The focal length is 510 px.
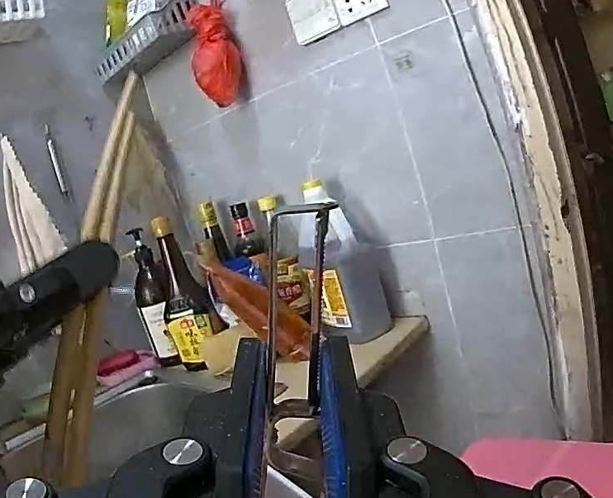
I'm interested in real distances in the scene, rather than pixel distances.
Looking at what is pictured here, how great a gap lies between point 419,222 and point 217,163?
0.441 meters

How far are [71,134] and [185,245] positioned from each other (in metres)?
0.333

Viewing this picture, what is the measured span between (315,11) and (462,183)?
348 millimetres

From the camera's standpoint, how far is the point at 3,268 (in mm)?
807

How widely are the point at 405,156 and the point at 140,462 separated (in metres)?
0.696

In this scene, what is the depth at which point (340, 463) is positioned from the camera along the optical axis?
8.0cm

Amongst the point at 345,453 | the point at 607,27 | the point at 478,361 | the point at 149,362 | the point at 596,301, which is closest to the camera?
the point at 345,453

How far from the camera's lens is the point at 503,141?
2.078 ft

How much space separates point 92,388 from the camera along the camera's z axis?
16.0cm

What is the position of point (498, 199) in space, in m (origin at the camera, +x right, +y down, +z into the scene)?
(0.264, -0.066, 0.662)

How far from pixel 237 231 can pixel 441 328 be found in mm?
404

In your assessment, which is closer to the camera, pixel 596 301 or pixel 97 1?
pixel 596 301

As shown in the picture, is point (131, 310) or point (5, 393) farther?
point (131, 310)

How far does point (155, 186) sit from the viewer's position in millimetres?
1037

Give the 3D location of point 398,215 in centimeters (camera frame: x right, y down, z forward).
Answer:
(14.1, -5.1, 76.9)

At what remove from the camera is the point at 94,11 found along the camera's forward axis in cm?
98.4

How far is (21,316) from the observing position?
142 mm

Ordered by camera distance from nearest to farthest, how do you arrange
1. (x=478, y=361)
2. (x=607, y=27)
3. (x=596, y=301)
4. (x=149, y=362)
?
(x=596, y=301)
(x=478, y=361)
(x=149, y=362)
(x=607, y=27)

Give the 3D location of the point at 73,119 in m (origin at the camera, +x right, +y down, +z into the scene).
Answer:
(-0.475, -0.263, 0.940)

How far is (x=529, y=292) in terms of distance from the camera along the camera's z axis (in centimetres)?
67.1

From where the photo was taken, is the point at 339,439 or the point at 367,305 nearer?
the point at 339,439

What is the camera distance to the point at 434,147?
2.287 feet

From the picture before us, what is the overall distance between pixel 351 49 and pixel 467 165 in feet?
0.812
